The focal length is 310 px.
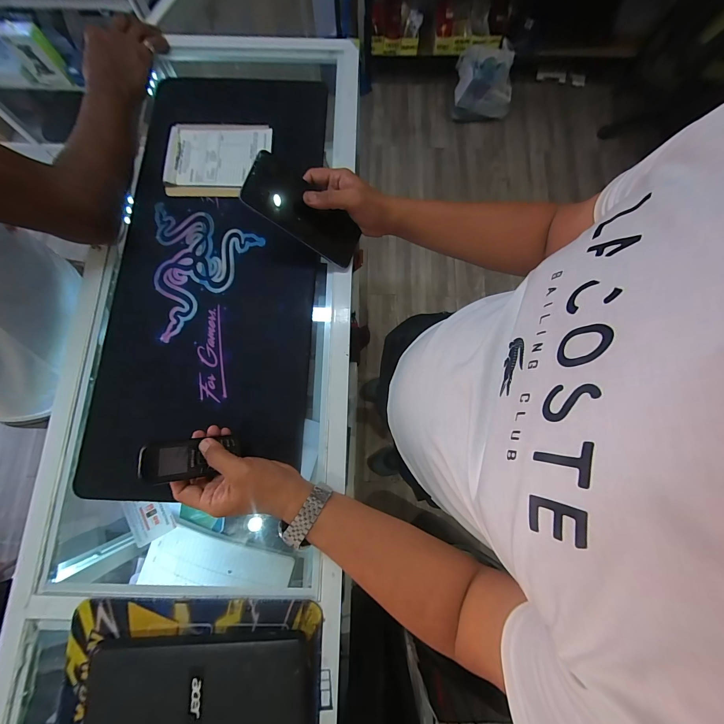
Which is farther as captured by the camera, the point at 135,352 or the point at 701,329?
the point at 135,352

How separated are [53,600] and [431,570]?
1.525 feet

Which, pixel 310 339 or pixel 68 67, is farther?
pixel 68 67

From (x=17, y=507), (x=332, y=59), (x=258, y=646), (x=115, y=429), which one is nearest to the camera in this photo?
(x=258, y=646)

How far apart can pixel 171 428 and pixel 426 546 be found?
1.208 ft

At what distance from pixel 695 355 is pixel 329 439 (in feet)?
1.191

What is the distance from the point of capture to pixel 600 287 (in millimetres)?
215

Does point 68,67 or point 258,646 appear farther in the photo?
point 68,67

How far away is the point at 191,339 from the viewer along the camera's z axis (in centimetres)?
45.5

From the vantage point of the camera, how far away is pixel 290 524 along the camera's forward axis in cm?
35.3

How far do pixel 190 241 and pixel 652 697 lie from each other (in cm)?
62.6

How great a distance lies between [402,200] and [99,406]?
0.525 meters

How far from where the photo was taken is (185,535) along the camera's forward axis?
1.836 feet

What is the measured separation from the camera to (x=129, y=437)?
436 millimetres

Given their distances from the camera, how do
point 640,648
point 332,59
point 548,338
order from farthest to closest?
point 332,59 → point 548,338 → point 640,648

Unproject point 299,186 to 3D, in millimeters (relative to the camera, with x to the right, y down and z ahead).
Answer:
(-86, -240, 427)

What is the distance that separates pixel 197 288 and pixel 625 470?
0.521 m

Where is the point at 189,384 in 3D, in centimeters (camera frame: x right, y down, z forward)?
(-24.6, 3.2, 44.4)

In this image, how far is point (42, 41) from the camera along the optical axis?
3.773 feet

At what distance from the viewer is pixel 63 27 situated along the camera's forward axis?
127.2 centimetres

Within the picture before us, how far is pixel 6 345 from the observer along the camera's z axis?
0.481 metres

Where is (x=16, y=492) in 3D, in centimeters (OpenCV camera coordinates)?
(-155.9, 59.0, 141.0)

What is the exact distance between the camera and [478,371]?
0.974 feet
